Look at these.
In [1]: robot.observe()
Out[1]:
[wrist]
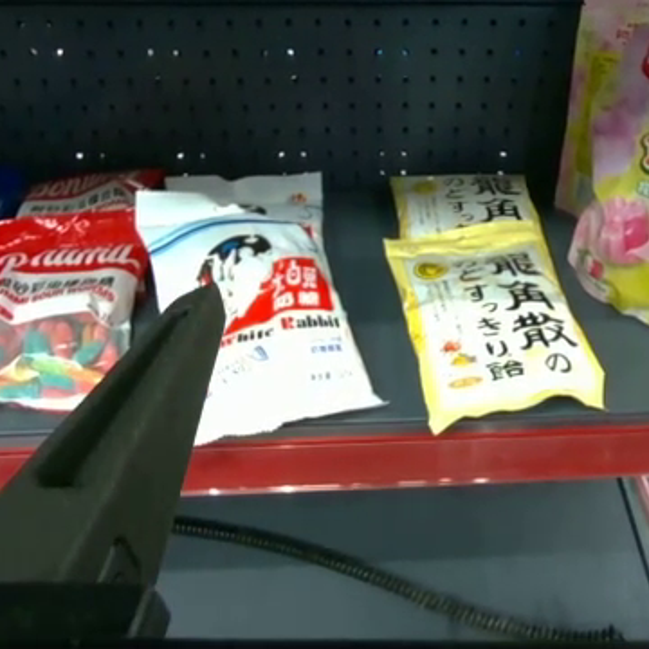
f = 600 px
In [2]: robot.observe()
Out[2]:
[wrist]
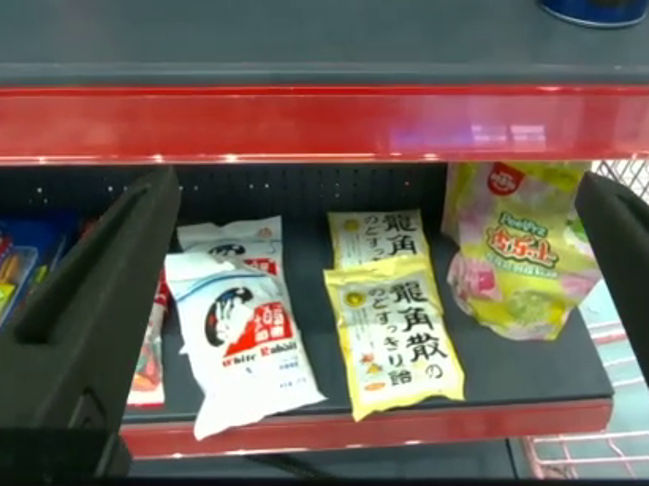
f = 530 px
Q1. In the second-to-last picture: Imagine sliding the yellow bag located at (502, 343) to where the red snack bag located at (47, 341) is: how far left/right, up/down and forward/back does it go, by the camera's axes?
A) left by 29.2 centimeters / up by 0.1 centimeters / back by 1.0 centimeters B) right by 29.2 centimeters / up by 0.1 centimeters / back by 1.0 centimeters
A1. A

